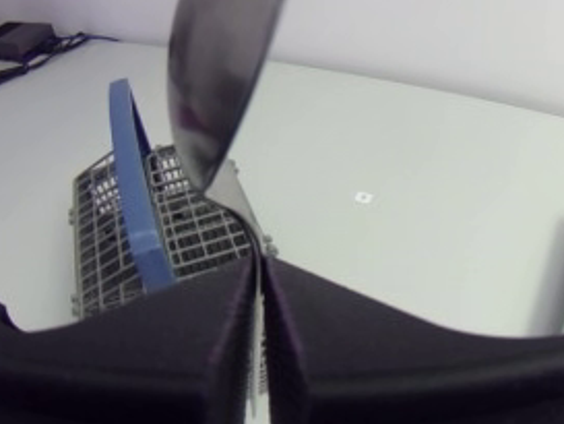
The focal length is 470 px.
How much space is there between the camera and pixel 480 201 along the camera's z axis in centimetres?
51.0

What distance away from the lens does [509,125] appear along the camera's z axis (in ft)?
1.977

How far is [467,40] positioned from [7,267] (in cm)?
70.3

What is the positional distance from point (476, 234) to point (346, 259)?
145 millimetres

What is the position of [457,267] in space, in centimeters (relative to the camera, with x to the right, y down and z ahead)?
(17.7, 6.0, 45.2)

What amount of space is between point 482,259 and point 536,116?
0.955 ft

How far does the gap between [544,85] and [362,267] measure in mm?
413

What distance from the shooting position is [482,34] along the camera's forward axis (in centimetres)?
60.4

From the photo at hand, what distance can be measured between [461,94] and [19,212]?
683 millimetres

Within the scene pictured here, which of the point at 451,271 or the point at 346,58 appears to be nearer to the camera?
the point at 451,271

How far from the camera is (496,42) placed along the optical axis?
60.1 cm

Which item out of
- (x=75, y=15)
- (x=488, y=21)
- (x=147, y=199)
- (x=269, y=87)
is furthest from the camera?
(x=75, y=15)

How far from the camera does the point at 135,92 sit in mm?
781

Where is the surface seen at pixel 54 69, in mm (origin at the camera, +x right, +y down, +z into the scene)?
(-500, -301, 910)

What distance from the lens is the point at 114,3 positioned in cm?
90.5

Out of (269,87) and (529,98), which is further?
(269,87)

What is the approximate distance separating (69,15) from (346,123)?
799mm

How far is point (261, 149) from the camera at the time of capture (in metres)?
0.622

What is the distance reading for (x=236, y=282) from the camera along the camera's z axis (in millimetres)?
84

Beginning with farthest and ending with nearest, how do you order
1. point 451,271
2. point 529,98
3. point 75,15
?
1. point 75,15
2. point 529,98
3. point 451,271

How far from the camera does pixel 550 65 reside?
22.86 inches

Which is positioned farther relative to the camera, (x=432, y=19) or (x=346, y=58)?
(x=346, y=58)

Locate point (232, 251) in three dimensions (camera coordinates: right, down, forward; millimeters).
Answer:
(-35, 28, 333)
